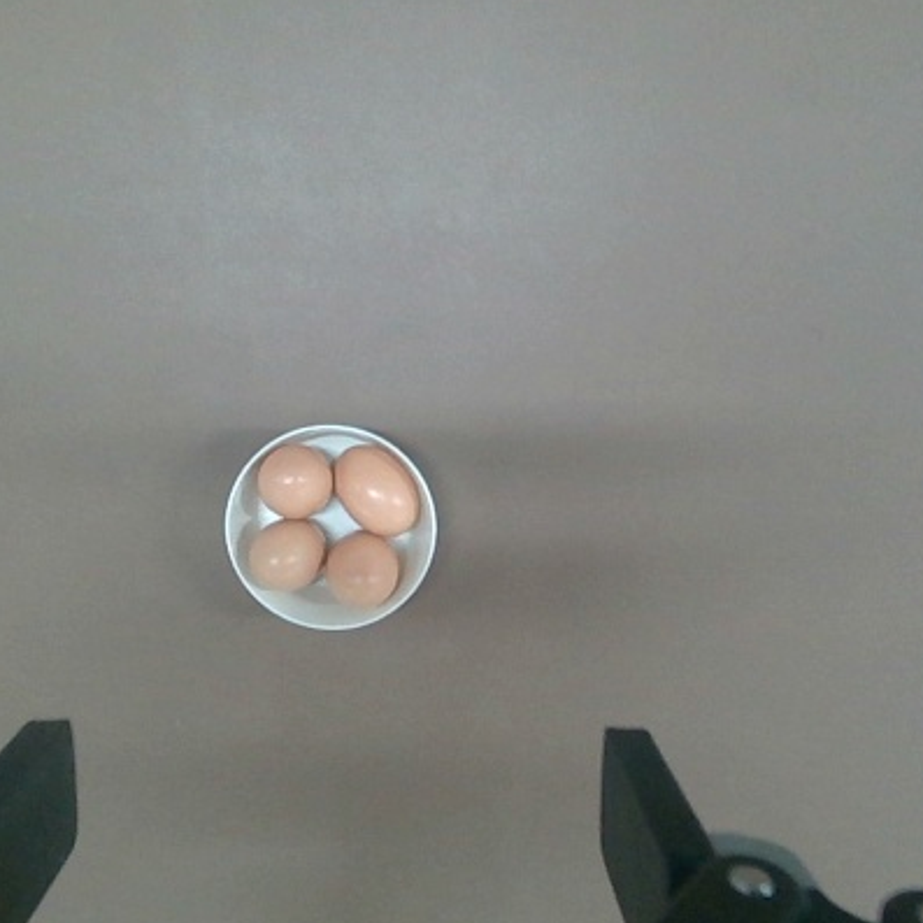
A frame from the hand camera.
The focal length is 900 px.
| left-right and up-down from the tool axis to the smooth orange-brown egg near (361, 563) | 1 centimeter to the left; 6 centimeters down. |
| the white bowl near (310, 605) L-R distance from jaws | 4 centimeters to the left. |
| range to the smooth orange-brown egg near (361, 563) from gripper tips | 35 centimeters. |
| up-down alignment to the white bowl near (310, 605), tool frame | The gripper should go 9 centimeters down. |
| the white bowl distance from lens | 52 centimeters. |
